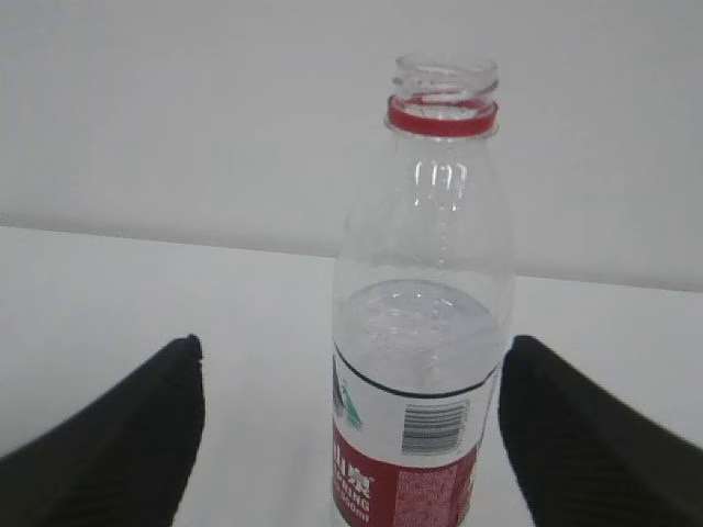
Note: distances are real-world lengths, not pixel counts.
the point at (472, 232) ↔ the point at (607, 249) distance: 11.0 centimeters
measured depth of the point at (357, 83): 39.3 centimeters
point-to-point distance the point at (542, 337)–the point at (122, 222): 37.1 centimeters
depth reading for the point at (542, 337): 38.7 centimeters
